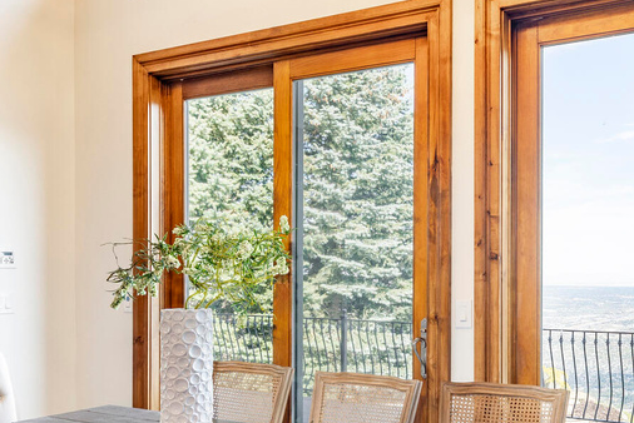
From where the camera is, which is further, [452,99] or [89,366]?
[89,366]

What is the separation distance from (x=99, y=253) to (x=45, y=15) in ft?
4.52

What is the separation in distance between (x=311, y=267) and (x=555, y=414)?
5.66 ft

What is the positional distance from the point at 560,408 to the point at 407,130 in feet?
5.27

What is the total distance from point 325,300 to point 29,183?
189cm

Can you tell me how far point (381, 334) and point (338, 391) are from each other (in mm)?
760

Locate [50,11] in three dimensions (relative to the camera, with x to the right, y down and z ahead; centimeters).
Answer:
(-148, -111, 448)

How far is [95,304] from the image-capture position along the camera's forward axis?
4.30 m

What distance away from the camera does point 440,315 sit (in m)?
2.99

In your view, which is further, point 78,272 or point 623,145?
point 78,272

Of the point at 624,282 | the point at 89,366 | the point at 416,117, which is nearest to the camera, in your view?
the point at 624,282

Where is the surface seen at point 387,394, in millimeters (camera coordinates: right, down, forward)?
(245, 634, 2432)

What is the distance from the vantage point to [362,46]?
3.43 meters

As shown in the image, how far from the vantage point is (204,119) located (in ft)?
13.6

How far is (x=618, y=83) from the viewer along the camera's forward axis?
276cm

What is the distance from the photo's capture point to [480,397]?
2199mm

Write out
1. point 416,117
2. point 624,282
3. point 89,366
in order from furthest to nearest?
point 89,366
point 416,117
point 624,282

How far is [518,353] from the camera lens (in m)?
2.91

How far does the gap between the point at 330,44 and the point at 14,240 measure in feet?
6.79

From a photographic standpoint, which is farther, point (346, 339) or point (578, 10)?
point (346, 339)

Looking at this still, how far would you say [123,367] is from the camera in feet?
13.6

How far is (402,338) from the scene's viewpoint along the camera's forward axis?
126 inches

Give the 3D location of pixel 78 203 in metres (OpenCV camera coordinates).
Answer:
(-1.36, -0.03, 4.44)
